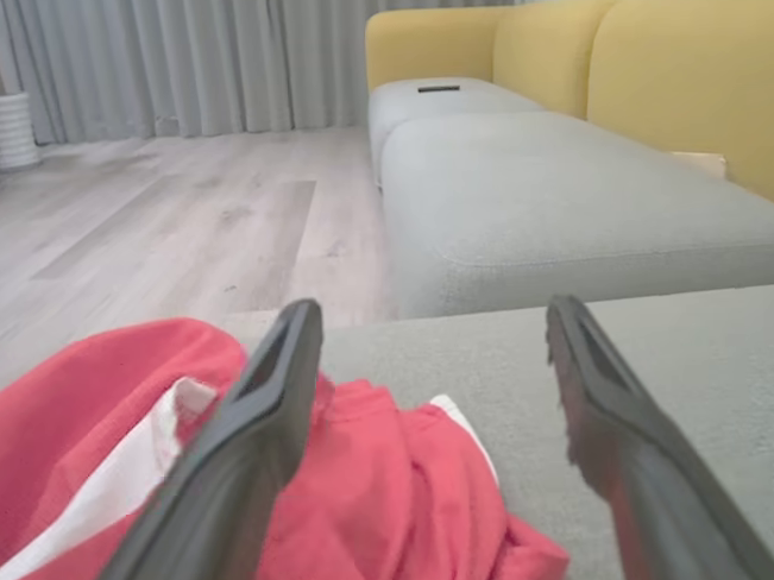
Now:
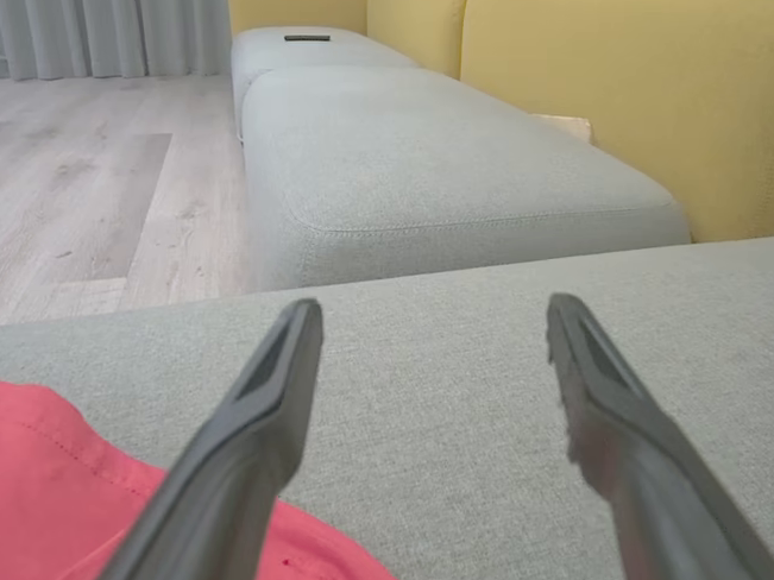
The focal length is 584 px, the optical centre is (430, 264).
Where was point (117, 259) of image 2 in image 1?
[273, 293]
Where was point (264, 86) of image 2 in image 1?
[401, 135]
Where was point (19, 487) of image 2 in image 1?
hidden
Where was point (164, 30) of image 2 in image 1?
[308, 87]
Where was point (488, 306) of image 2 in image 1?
[626, 333]
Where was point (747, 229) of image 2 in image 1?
out of view
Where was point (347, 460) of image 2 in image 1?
[507, 456]
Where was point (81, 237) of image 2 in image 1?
[242, 273]
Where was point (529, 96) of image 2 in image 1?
[659, 134]
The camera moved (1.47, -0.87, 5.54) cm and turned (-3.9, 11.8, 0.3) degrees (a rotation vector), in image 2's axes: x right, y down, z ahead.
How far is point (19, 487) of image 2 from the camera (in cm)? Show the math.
Match in image 1: hidden, so can't triangulate
Depth by eye ≈ 19.2 cm
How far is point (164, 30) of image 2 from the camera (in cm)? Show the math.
Match in image 1: (308, 87)
Lens distortion: small
Corrected for the turn = (308, 87) rotated by (3.9, -11.8, -0.3) degrees = (169, 29)
Disparity in x = 169 - 164 = 5 px, too small to triangulate
Depth by eye ≈ 326.4 cm
